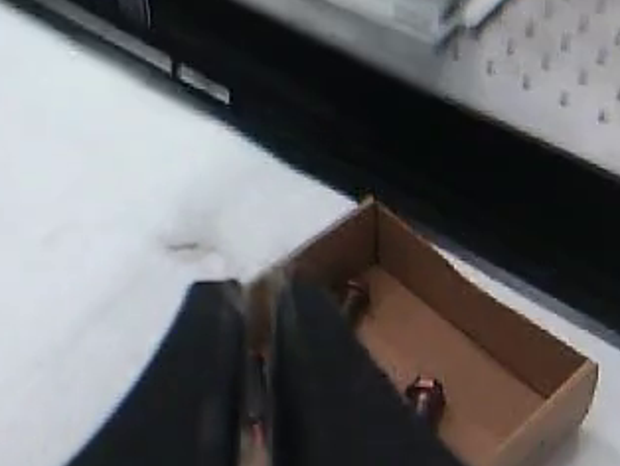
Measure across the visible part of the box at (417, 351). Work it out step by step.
Actual size ≈ 16.9 cm
Opposite edges: (291, 257), (549, 449)
Apparent size = √((549 - 291)² + (449 - 257)²) = 322 px
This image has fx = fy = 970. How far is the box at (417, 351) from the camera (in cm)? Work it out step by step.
Depth = focal length × actual size / apparent size = 970 × 16.9 / 322 = 50.9 cm
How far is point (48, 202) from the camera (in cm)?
66.5
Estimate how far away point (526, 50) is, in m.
0.679
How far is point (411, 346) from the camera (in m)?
0.566
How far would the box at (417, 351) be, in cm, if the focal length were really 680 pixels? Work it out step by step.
Depth = focal length × actual size / apparent size = 680 × 16.9 / 322 = 35.7 cm
